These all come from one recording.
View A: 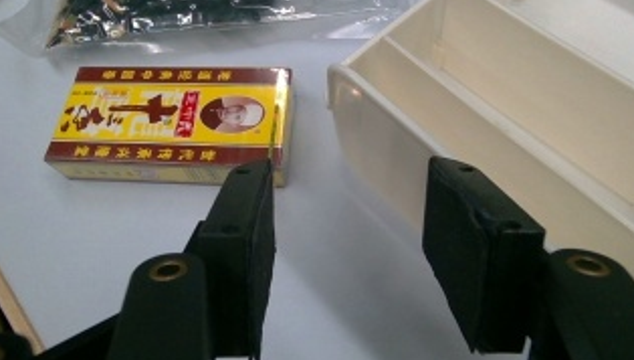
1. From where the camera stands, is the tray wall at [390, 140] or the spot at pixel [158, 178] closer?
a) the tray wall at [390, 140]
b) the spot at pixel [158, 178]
a
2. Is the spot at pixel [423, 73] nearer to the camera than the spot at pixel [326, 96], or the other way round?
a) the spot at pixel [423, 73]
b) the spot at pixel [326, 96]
a
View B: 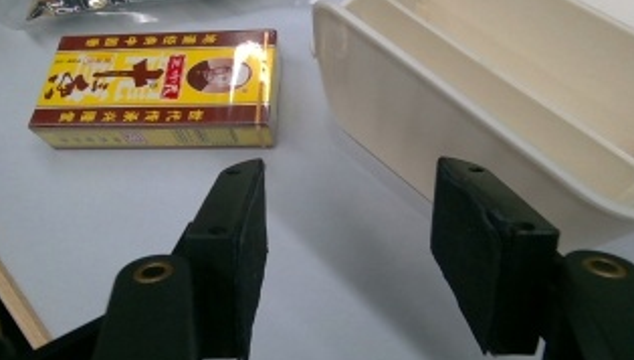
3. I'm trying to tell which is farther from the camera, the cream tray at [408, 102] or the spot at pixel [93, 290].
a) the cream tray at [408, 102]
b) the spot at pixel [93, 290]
b
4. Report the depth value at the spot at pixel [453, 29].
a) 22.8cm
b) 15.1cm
a
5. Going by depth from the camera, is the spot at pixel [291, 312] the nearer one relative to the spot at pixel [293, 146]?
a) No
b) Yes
b
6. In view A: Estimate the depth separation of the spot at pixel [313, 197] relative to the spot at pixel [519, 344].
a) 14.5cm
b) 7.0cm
a
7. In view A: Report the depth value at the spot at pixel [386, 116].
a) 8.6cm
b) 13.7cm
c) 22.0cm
b
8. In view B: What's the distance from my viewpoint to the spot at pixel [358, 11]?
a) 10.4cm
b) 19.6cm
b
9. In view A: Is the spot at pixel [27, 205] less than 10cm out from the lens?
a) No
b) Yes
a
